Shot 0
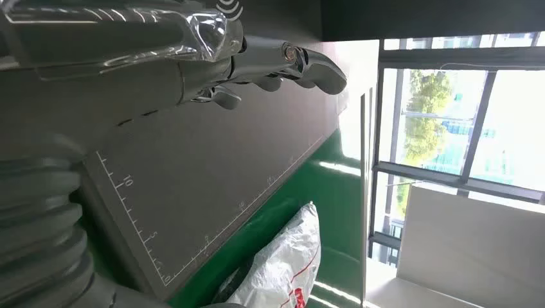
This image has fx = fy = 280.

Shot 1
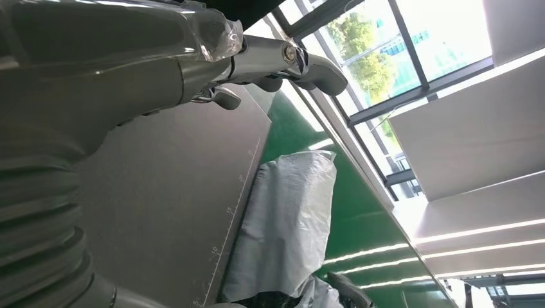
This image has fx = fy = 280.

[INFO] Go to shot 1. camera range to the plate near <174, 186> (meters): 0.26
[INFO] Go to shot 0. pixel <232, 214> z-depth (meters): 0.28
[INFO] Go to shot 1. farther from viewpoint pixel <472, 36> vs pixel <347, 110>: pixel <347, 110>
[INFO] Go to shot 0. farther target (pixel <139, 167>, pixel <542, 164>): pixel <542, 164>
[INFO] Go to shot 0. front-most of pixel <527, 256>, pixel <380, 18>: pixel <380, 18>
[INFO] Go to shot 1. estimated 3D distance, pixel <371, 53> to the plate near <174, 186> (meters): 2.95
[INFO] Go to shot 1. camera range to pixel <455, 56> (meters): 2.45
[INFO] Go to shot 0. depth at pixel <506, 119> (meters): 2.26
